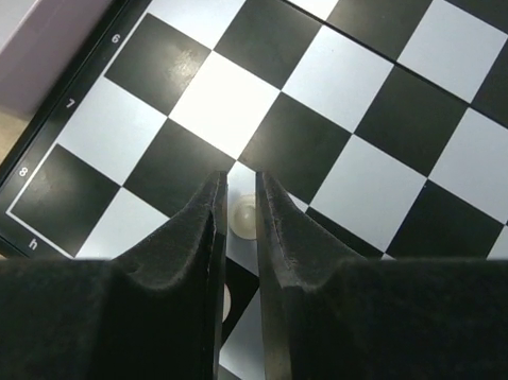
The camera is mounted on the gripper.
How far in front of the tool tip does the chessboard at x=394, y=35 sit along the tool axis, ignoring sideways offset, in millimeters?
approx. 59 millimeters

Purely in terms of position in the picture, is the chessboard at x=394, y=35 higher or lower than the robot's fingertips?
higher

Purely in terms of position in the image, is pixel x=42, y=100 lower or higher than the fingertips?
higher

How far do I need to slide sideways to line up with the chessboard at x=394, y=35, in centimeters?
right: 5.9 centimeters

